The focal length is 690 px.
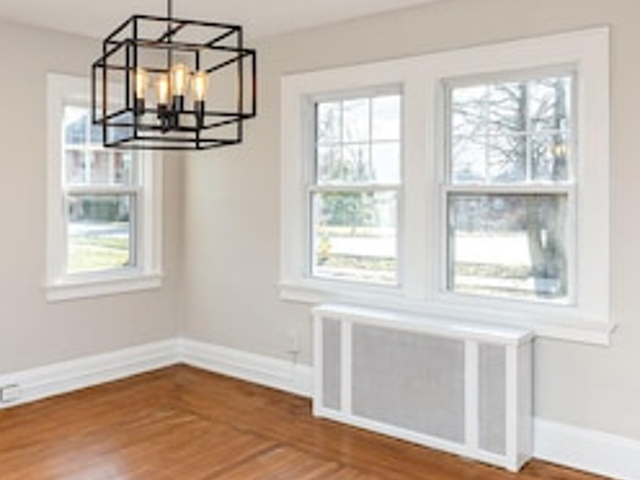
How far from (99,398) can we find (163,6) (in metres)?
2.66

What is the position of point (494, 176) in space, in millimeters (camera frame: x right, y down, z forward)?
(952, -382, 4223)

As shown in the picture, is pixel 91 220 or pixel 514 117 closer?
pixel 514 117

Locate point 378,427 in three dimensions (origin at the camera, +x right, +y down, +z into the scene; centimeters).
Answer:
(29, 110, 432)

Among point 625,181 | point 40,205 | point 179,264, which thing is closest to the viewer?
point 625,181

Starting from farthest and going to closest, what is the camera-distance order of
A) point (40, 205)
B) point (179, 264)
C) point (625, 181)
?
point (179, 264) > point (40, 205) > point (625, 181)

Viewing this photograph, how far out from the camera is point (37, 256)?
449 cm

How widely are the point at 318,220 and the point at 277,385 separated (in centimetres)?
124

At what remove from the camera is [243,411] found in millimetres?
4531

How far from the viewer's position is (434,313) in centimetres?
437

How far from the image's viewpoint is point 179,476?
11.5 ft

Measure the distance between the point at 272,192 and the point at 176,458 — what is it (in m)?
2.08

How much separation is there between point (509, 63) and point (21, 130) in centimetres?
306

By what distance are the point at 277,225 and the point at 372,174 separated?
0.83 metres

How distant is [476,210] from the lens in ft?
14.1

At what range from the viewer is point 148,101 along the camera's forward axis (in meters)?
2.32

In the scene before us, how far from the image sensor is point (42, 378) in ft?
14.9

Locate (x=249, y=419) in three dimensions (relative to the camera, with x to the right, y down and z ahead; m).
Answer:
(-0.49, 1.12, 4.39)

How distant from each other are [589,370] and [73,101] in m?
3.63

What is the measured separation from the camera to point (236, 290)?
5.30 metres

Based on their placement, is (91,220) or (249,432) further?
(91,220)

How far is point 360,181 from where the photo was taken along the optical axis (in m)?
4.73

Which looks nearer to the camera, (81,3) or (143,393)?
(81,3)
